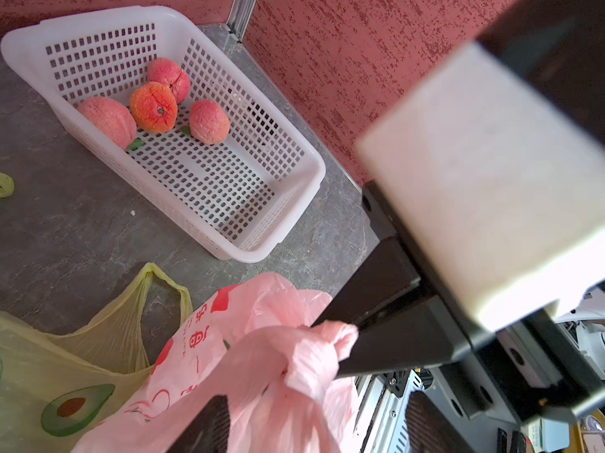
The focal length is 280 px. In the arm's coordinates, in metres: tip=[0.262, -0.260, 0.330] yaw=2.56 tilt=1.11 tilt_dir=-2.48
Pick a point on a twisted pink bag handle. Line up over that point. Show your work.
Twisted pink bag handle: pixel (343, 342)
Where the gripper would land: (169, 421)
Error right in the picture ≈ 0.005 m
Error up in the picture ≈ 0.019 m
Picture right, in the arm's axes = (cos(yaw), sin(yaw)) = (cos(2.56), sin(2.56)) = (-0.836, 0.549)
Picture up, in the arm's axes = (-sin(yaw), cos(yaw)) = (-0.549, -0.836)
Move = error right · picture right + error up · picture up = 0.005 · (-0.836, 0.549) + 0.019 · (-0.549, -0.836) = (-0.015, -0.013) m
New position = tip + move = (0.262, -0.260) + (-0.015, -0.013) = (0.247, -0.273) m
Distance to move = √((-0.015)² + (-0.013)²) = 0.01985 m
Already lined up (within 0.02 m)? 0.01985 < 0.02, so yes
